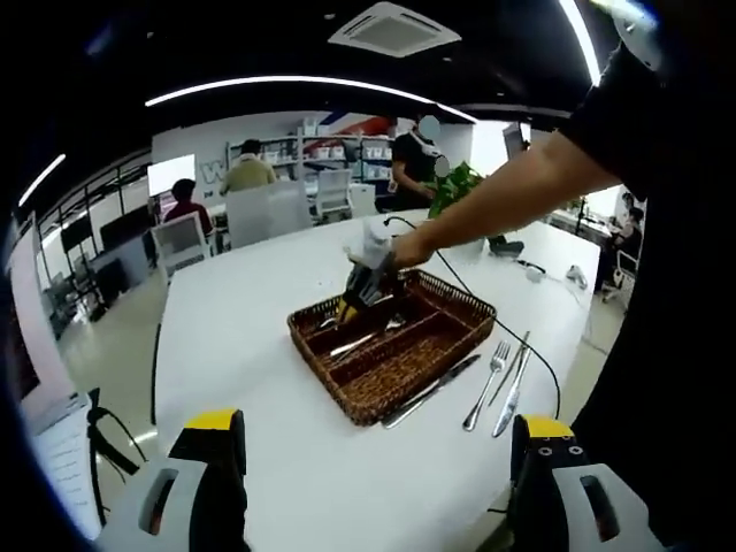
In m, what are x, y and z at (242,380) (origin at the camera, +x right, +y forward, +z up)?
(-0.248, 0.360, -0.141)

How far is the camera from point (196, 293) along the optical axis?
0.610m

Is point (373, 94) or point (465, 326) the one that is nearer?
point (465, 326)

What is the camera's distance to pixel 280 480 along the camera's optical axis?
0.225 meters

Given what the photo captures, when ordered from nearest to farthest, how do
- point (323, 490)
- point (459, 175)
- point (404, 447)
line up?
point (323, 490), point (404, 447), point (459, 175)

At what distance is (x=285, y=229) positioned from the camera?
3.829 ft

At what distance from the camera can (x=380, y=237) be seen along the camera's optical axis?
0.359 meters

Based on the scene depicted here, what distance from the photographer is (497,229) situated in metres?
0.333

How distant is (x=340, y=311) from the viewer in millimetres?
464

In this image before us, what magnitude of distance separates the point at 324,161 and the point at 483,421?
5.849 meters

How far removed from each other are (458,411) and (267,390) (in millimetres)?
304

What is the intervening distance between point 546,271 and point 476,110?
6195 mm

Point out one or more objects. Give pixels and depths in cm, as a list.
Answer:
- white table [254, 344]: 43.9 cm
- knife [431, 392]: 35.6 cm
- wicker tray [390, 342]: 40.1 cm

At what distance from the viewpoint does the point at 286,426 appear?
0.974 ft

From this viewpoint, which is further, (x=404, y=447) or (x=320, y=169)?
(x=320, y=169)

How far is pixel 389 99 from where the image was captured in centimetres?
448.8

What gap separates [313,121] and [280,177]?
1.475 meters

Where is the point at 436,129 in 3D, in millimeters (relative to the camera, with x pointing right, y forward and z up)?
(380, 1387, 1212)
